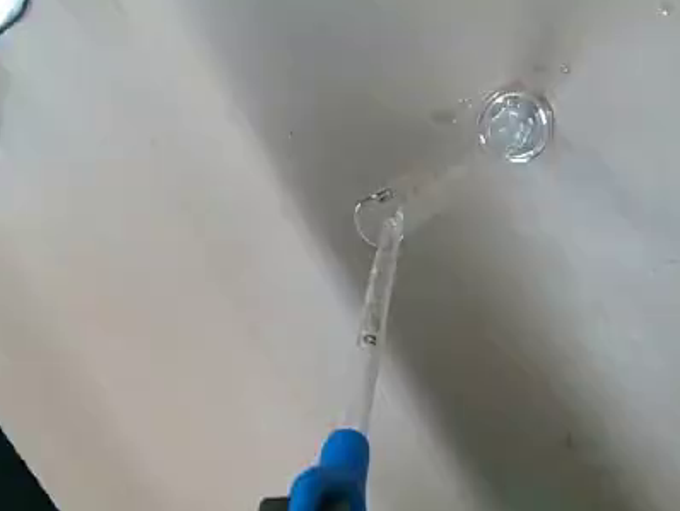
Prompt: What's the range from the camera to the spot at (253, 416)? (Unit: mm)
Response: About 830 mm.

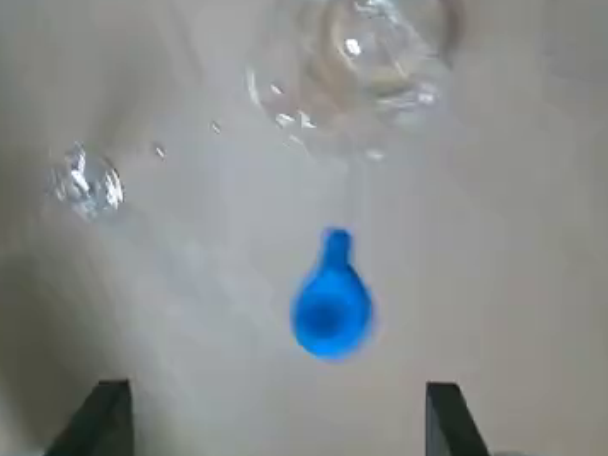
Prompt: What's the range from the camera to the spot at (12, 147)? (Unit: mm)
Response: About 532 mm.

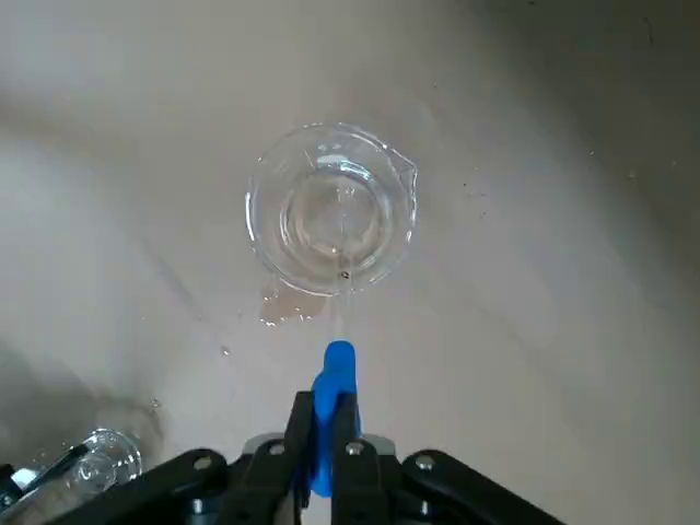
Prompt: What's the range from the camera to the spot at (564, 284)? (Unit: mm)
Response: About 346 mm.

